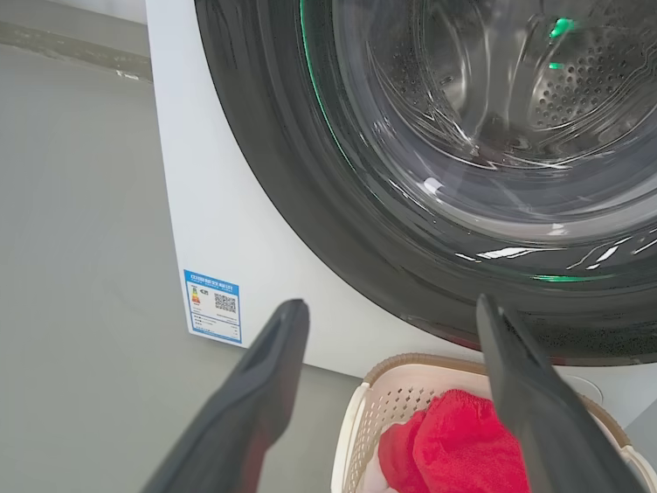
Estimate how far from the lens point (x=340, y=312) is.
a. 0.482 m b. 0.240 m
a. 0.482 m
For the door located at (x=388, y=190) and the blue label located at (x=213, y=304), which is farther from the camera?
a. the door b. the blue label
b. the blue label
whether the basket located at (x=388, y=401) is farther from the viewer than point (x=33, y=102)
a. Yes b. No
b. No
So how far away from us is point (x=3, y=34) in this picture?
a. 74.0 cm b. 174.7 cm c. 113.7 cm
c. 113.7 cm
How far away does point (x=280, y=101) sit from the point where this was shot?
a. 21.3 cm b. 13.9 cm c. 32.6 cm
c. 32.6 cm
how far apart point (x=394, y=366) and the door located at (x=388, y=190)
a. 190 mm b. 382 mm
a. 190 mm
